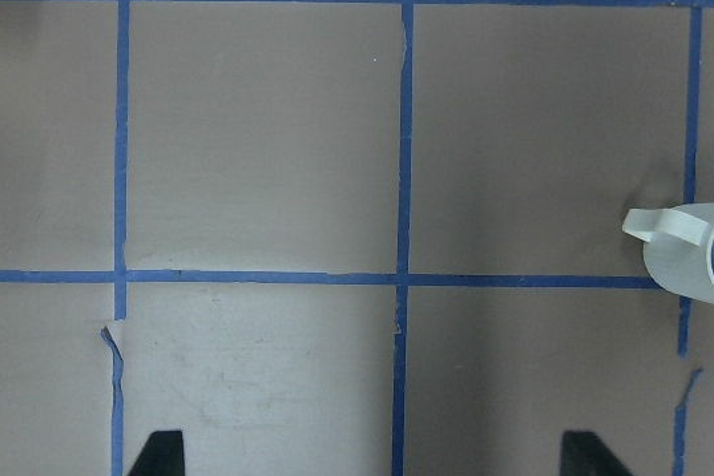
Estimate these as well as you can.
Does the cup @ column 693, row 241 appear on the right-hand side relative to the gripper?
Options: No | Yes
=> Yes
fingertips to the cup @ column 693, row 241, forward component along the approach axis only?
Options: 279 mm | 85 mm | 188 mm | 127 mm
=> 279 mm
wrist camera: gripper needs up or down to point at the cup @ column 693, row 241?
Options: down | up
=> up
